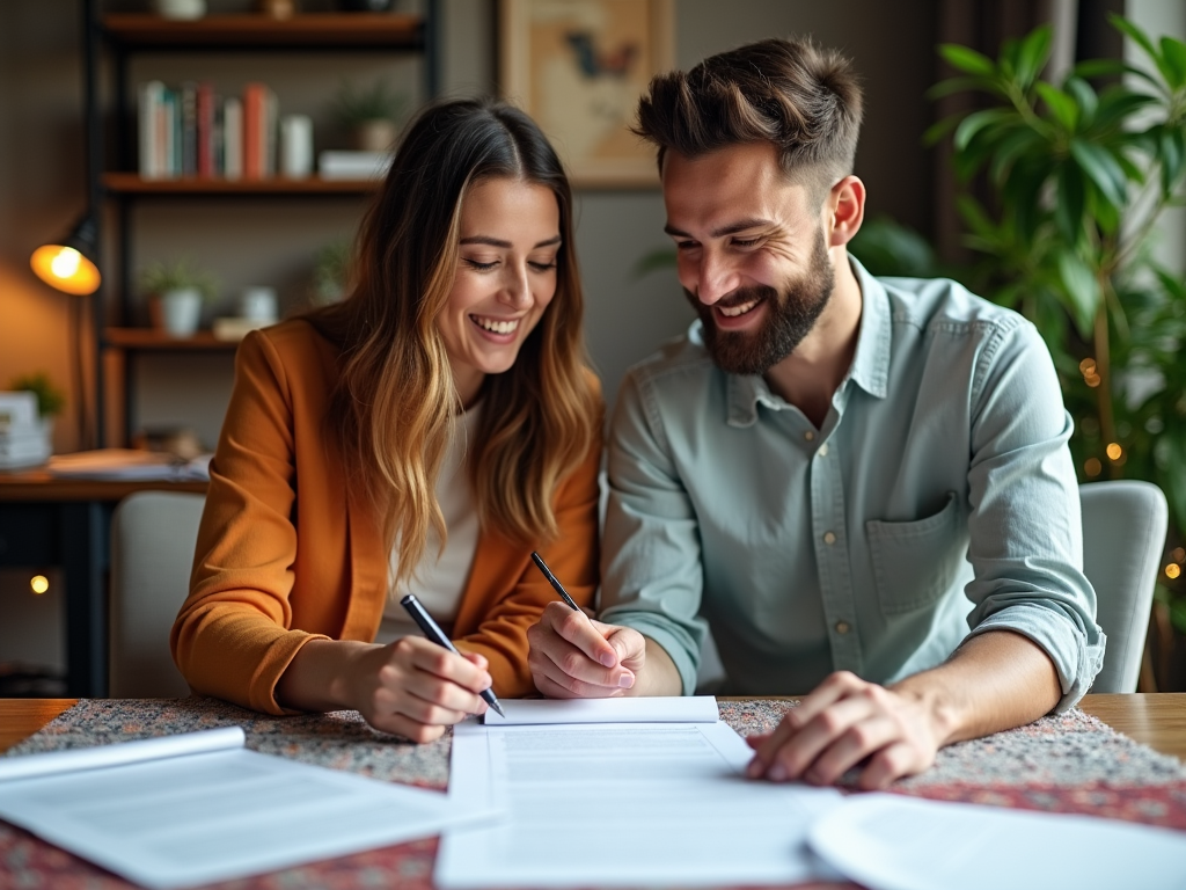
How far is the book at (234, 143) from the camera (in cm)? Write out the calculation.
Edges: (233, 97), (232, 179)
Physical size ~ 23.3 cm
Apparent size = sqrt((233 - 232)**2 + (179 - 97)**2) = 82 px
Focal length ~ 1210 px
Distance from the camera = focal length * physical size / apparent size = 1210 * 23.3 / 82 = 343.8 cm
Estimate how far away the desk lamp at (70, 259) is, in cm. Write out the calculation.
Edges: (84, 212), (84, 296)
Physical size ~ 23.2 cm
Apparent size = 296 - 212 = 84 px
Distance from the camera = focal length * physical size / apparent size = 1210 * 23.2 / 84 = 334.2 cm
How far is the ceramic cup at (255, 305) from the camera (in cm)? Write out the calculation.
Edges: (238, 307), (277, 307)
Physical size ~ 11.3 cm
Apparent size = 277 - 238 = 39 px
Distance from the camera = focal length * physical size / apparent size = 1210 * 11.3 / 39 = 350.6 cm
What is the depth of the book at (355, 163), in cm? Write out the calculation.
Edges: (318, 165), (391, 165)
Physical size ~ 20.8 cm
Apparent size = 391 - 318 = 73 px
Distance from the camera = focal length * physical size / apparent size = 1210 * 20.8 / 73 = 344.8 cm
